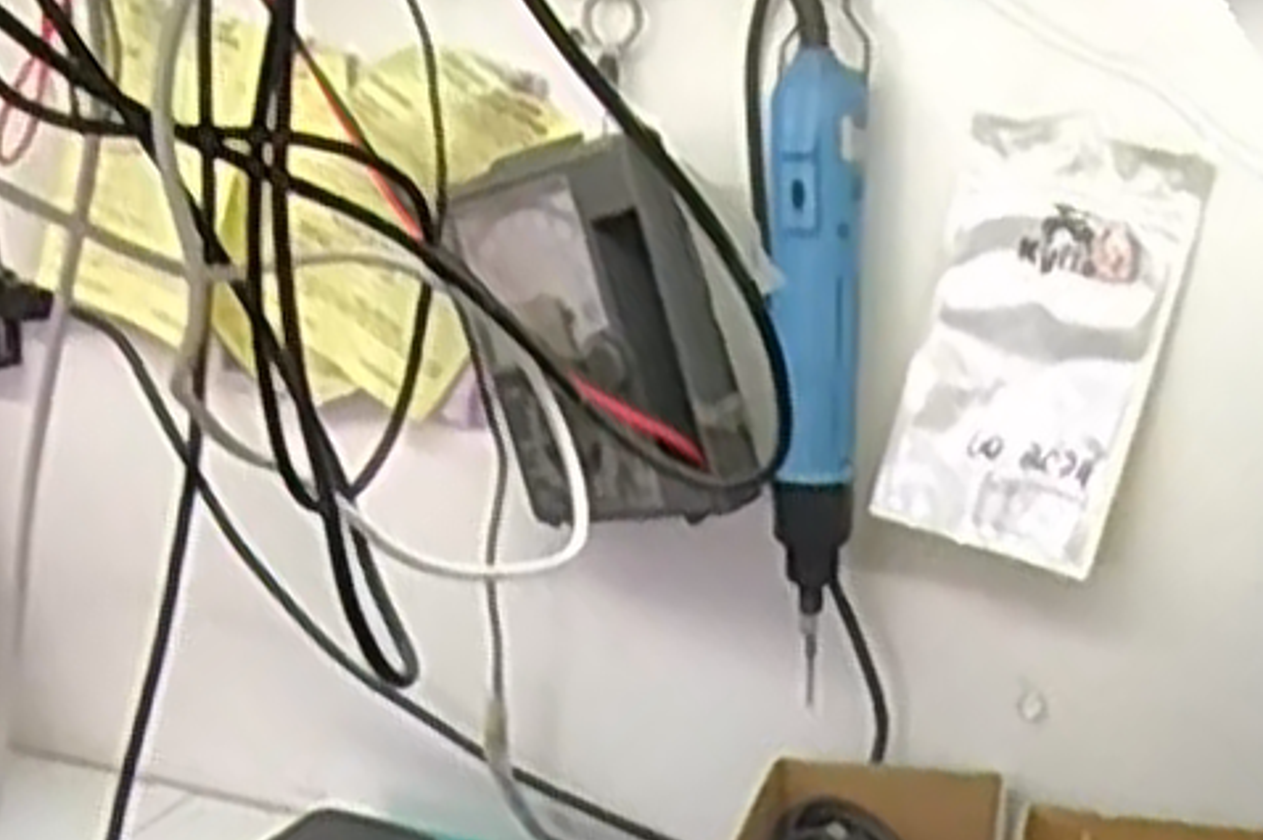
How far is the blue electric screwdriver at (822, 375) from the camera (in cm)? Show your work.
Opposite edges: (813, 46), (813, 625)
True size across the line of sight ≈ 22.6 cm
Apparent size = 625 - 46 = 579 px
Focal length ≈ 1840 px
Distance from the camera = focal length · true size / apparent size = 1840 · 22.6 / 579 = 71.8 cm
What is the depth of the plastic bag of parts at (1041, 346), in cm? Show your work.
Opposite edges: (1093, 121), (976, 551)
True size across the line of sight ≈ 17.1 cm
Apparent size = √((1093 - 976)² + (551 - 121)²) = 446 px
Distance from the camera = focal length · true size / apparent size = 1840 · 17.1 / 446 = 70.5 cm
